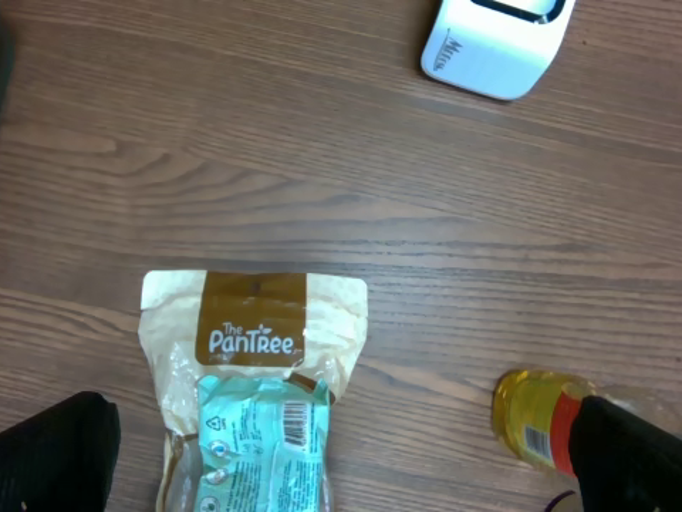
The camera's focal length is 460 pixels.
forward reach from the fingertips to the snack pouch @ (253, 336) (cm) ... 17.3
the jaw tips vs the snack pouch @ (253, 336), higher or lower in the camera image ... lower
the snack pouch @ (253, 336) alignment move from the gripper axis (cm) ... 5.2 left, then 10.4 down
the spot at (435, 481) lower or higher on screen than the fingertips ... lower
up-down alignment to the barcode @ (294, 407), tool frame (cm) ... 12.6 down
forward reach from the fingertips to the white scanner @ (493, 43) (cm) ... 28.7
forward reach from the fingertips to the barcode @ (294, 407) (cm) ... 13.4
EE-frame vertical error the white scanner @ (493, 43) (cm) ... 6.5 up
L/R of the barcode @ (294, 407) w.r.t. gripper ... left
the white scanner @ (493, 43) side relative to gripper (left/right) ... right
